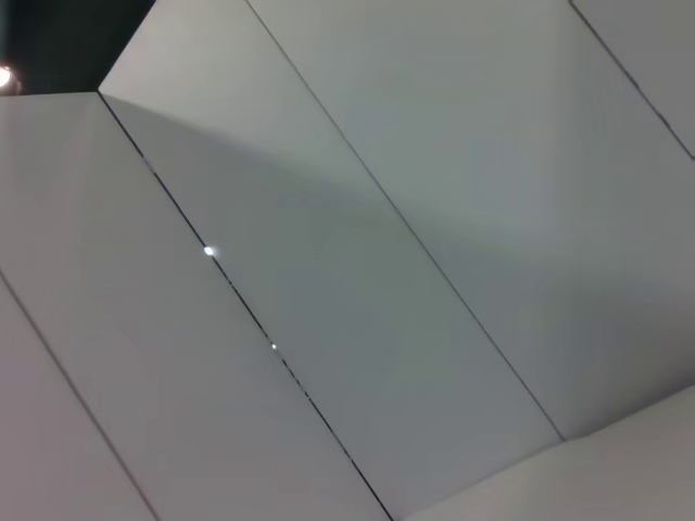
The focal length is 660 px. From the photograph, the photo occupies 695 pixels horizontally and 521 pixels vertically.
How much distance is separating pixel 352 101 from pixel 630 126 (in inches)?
15.94

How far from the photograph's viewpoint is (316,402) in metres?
1.233

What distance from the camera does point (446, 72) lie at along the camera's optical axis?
94.5 centimetres

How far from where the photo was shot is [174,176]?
1.229m

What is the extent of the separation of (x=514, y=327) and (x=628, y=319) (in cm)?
16.2

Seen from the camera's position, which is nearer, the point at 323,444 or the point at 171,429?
the point at 171,429

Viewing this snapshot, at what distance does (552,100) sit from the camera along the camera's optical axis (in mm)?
890

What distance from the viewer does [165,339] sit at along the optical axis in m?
1.095

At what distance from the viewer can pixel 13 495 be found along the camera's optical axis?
2.762 ft

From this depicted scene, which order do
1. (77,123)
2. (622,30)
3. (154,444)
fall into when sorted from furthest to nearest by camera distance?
(77,123) > (154,444) > (622,30)

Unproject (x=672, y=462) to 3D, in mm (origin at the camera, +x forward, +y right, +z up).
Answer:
(749, 359, -227)

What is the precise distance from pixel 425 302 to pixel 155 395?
451mm

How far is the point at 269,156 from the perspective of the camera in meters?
1.128

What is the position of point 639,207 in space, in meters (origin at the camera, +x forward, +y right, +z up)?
(0.879, 0.377, 0.072)

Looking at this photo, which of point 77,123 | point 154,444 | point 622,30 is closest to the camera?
point 622,30

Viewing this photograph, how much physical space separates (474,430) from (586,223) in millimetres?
401

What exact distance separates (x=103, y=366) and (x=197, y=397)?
0.521 ft

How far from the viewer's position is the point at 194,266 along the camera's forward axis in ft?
3.947

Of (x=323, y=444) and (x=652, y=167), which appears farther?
(x=323, y=444)

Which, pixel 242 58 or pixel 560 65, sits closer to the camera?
pixel 560 65

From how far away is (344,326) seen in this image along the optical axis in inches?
45.46

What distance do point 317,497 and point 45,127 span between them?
80.0 cm

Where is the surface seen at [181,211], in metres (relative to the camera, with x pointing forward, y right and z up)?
(1.237, -0.323, 0.096)
